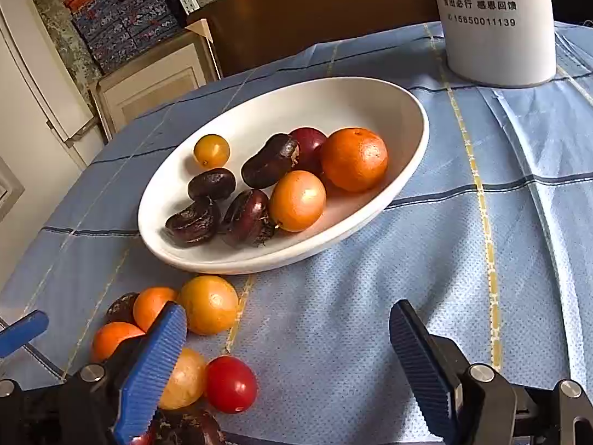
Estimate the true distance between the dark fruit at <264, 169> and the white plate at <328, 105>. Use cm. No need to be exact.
Straight line: 16 centimetres.

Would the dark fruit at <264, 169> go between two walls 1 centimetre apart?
No.

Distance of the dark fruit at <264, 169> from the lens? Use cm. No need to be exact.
Maybe 22 centimetres.

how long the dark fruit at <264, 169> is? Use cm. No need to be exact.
About 4 centimetres, I think.

